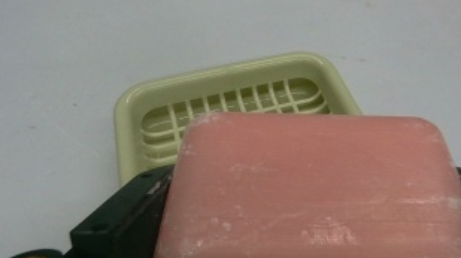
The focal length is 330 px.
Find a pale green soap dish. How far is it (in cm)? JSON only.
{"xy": [291, 84], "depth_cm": 19.6}
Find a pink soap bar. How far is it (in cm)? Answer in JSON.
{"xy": [320, 216], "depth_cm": 7.1}
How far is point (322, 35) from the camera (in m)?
0.249
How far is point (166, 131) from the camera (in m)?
0.175
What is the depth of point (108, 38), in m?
0.238
